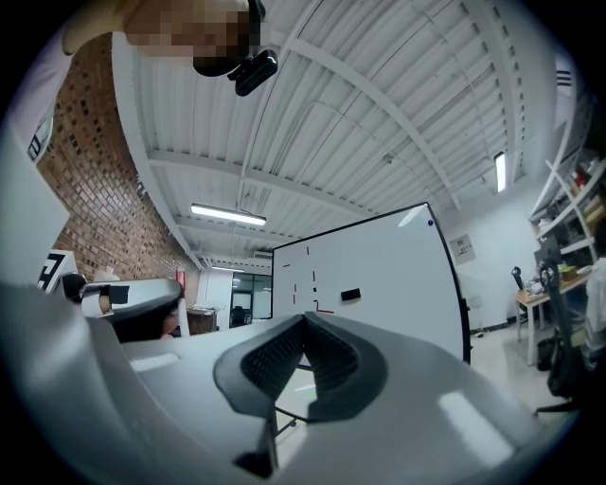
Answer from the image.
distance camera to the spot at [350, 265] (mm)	847
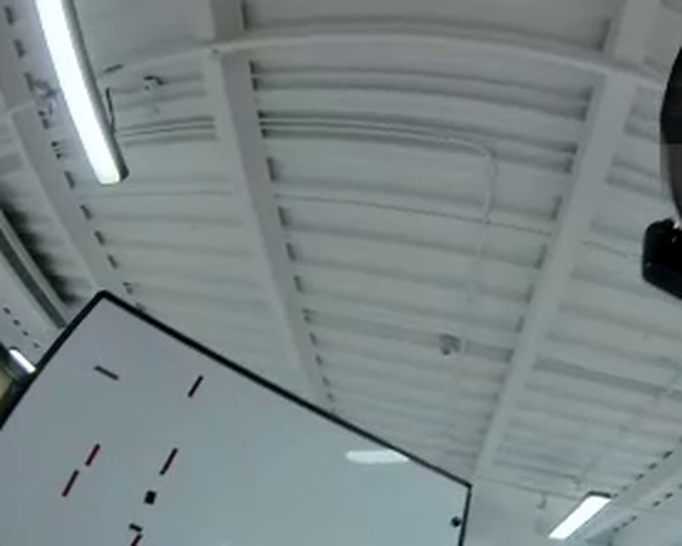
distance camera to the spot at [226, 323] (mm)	3205
